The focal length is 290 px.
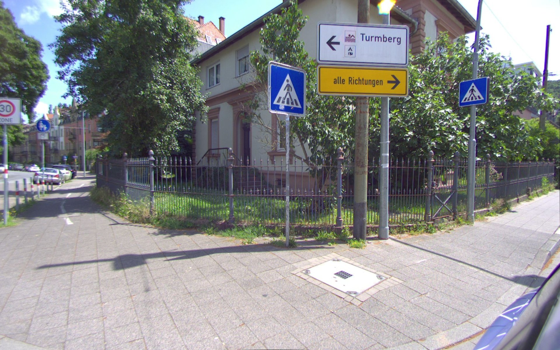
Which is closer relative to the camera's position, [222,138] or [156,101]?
[156,101]

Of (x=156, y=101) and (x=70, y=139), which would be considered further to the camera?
(x=70, y=139)

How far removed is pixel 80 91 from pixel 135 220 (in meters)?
6.15

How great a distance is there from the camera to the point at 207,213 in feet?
22.0

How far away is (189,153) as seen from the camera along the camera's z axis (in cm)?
1951

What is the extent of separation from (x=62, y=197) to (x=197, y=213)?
9.21 m

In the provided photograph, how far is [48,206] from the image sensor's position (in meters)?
9.71

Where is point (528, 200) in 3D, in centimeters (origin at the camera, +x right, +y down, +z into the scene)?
(995, 108, 1142)

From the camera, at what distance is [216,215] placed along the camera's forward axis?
6.22 m

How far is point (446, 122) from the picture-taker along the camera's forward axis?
8594mm

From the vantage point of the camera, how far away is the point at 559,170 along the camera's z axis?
59.3 feet

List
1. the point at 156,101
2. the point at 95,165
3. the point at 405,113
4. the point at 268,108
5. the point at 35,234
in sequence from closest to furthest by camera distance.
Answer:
the point at 268,108 → the point at 35,234 → the point at 156,101 → the point at 405,113 → the point at 95,165

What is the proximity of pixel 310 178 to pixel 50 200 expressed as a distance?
11.1m

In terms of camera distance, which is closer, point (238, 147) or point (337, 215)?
point (337, 215)

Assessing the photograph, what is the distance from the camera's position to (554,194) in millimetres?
13843

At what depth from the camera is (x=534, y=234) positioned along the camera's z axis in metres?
6.25

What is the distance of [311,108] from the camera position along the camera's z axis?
7479 mm

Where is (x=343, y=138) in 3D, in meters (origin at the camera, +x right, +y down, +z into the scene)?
(1.70, -0.81, 7.28)

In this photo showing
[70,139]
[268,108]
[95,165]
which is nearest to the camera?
[268,108]

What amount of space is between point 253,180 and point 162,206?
6011mm

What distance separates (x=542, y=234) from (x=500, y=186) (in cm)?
308

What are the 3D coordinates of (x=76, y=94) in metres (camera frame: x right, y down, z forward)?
(-7.15, -2.65, 10.38)

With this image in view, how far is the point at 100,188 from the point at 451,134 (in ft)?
37.9
